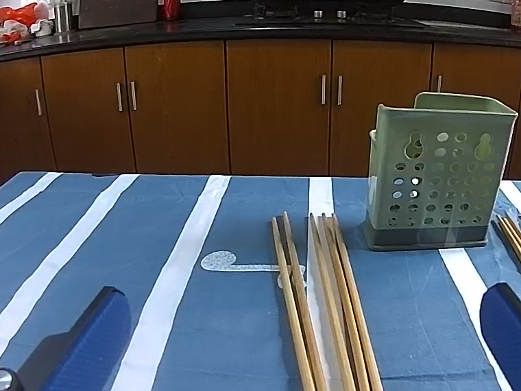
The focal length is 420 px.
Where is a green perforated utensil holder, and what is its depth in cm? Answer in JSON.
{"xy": [437, 155], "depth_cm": 37.0}
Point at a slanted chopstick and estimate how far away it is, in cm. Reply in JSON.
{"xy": [318, 235], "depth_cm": 42.6}
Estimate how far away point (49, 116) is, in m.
1.470
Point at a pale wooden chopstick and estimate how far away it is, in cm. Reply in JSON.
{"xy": [280, 257], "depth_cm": 38.8}
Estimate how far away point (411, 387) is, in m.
0.251
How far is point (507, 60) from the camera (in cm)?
151.0
